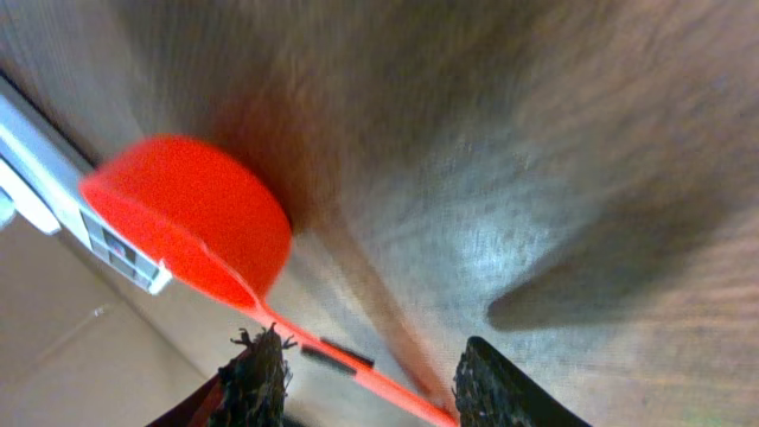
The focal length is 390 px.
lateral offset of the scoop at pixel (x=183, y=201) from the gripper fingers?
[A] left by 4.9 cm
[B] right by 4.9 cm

A

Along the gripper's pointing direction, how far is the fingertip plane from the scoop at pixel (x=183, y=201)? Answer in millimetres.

18 mm.

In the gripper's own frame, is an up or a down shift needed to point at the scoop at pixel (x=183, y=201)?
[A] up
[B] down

A

